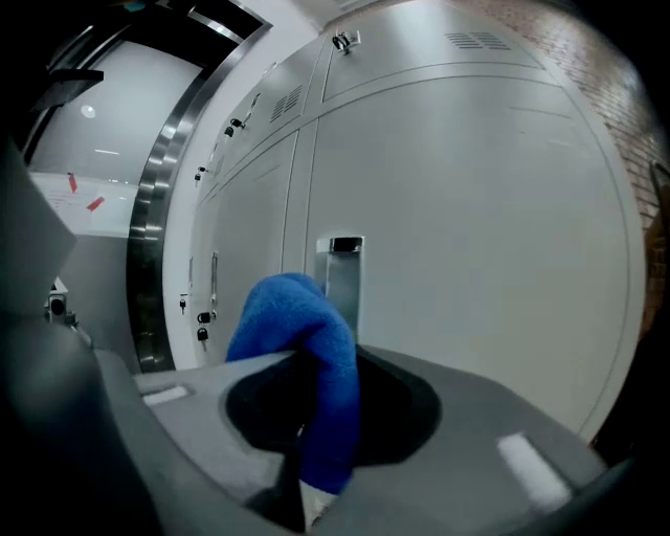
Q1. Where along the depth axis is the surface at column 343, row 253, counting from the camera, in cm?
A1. 11.9

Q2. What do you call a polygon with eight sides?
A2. A polygon with eight sides is called an octagon.

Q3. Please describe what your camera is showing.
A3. A wide-angle view shows a bent blue fuzzy object at the gripper, in front of pale grey metal cabinets with handles and keys hanging from their locks.

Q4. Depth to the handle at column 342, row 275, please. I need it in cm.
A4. 11.8

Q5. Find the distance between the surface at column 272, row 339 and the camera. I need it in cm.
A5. 7.8

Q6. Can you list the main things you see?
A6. Metal cabinets, keys, handles, a blue fuzzy object, a brick-patterned surface

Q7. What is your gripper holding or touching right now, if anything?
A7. A blue, fuzzy, bent object

